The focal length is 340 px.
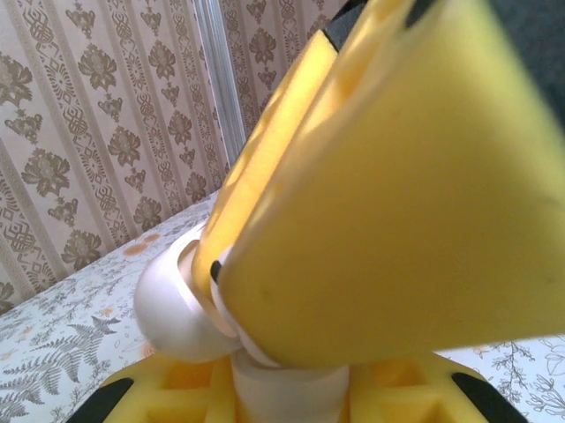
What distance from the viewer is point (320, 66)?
73 mm

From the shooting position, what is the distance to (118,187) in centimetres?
61.9

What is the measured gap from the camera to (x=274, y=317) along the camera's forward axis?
39 millimetres

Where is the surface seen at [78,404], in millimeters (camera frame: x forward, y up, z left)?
(314, -178, 191)

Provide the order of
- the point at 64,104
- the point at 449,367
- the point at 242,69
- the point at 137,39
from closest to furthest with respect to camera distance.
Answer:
1. the point at 449,367
2. the point at 64,104
3. the point at 137,39
4. the point at 242,69

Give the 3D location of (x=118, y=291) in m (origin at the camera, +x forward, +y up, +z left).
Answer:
(0.479, -0.111, 0.234)

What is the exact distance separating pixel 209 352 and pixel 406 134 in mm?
44

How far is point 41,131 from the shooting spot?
50.2 cm

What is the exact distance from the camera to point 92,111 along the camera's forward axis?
56.6 cm

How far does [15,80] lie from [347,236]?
60.8cm

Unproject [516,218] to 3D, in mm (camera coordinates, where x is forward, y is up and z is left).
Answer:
(28, 0, -19)

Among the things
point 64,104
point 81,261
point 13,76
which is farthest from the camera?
point 81,261

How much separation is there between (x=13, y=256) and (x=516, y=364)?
2.028 ft

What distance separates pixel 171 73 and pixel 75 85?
0.206m

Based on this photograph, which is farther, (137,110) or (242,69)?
(242,69)

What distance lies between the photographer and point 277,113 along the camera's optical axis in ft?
0.229

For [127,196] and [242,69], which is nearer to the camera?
[127,196]

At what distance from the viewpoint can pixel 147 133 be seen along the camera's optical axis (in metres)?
0.663

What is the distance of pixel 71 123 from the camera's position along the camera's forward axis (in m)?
0.539

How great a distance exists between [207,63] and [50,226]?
1.578 ft

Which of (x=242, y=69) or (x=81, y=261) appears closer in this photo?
(x=81, y=261)

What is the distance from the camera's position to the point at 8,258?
47.8 cm

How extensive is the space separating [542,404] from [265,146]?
0.312m
